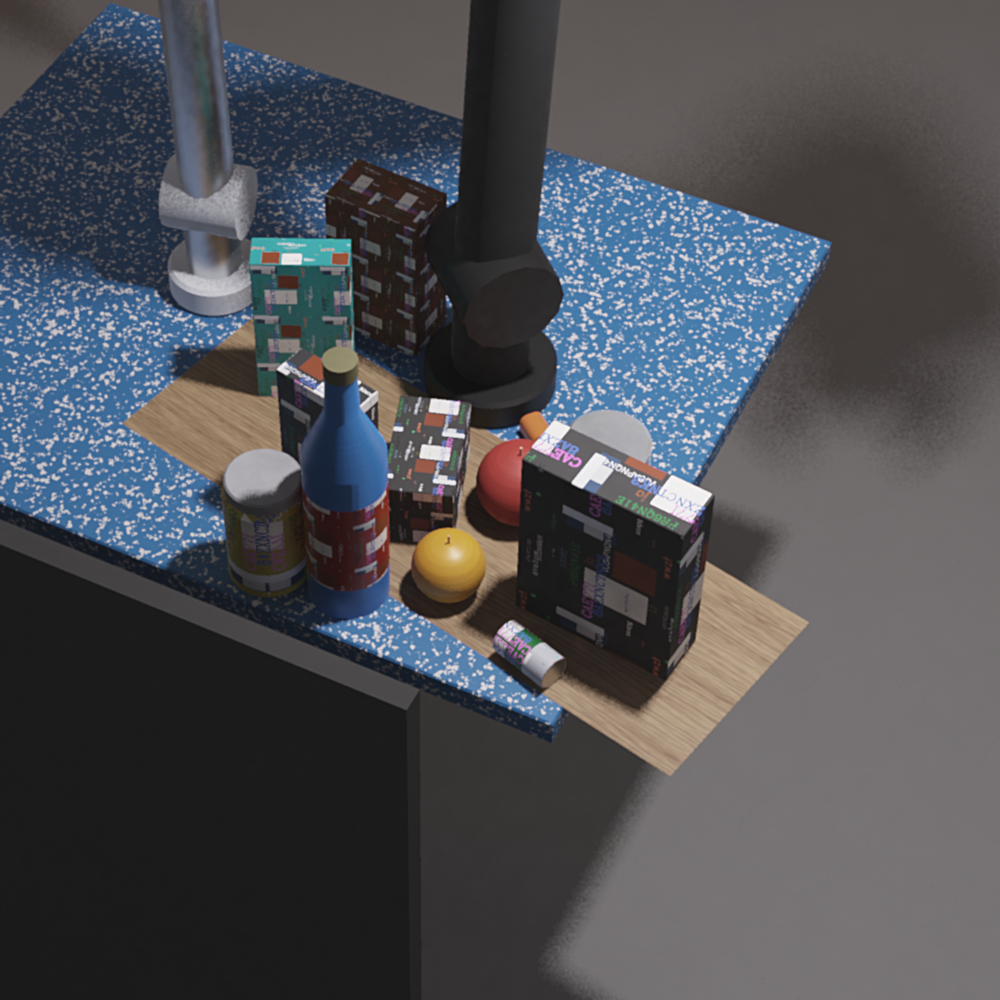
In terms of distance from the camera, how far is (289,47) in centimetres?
397.7

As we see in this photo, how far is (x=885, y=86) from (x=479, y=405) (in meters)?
1.793

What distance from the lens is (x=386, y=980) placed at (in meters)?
1.985

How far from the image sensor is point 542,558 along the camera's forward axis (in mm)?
2179

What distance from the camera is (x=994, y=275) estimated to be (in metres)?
3.661

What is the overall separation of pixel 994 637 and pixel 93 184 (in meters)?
1.340

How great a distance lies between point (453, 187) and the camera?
2627 mm

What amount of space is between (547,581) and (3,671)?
522 millimetres

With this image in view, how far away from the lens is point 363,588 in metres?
2.210

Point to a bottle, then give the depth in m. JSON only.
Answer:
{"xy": [345, 498], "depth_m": 2.111}

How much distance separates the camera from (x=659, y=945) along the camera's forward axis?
2895mm

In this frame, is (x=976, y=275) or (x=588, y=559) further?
(x=976, y=275)

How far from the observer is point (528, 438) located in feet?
7.781

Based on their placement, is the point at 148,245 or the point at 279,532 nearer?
the point at 279,532

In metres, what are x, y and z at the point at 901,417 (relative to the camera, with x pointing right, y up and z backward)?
(0.569, 0.117, -3.466)

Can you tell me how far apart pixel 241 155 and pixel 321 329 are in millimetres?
388

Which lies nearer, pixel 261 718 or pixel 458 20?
pixel 261 718

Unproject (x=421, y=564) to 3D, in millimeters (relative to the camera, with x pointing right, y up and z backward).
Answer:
(-71, -59, -2217)
